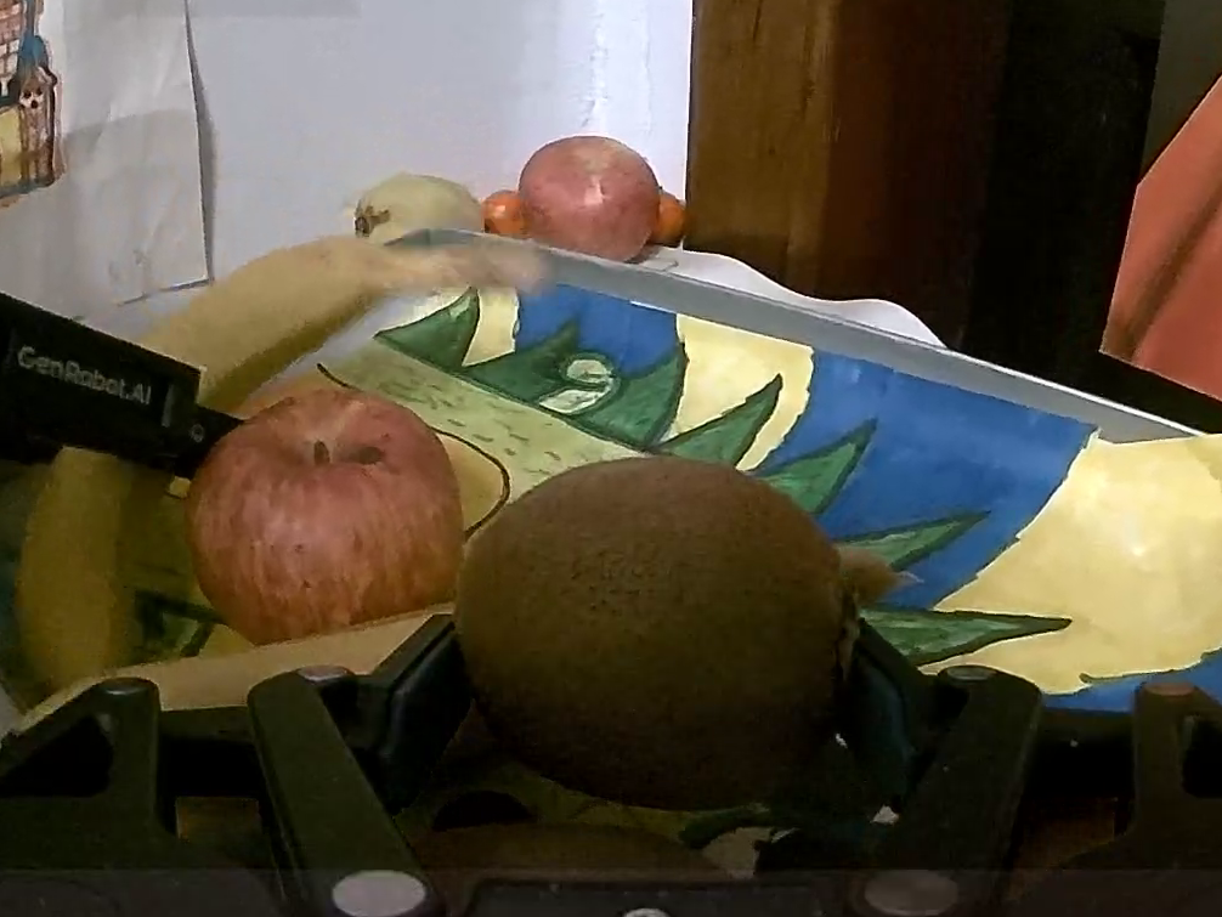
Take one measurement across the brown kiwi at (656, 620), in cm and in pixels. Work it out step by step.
True size: about 4.8 cm
Endpoints: (582, 791), (725, 465)
Size in pixels = sqrt((725 - 582)^2 + (791 - 465)^2) = 356 px
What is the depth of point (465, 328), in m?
0.359
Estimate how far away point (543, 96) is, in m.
0.447
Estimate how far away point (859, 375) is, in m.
0.301
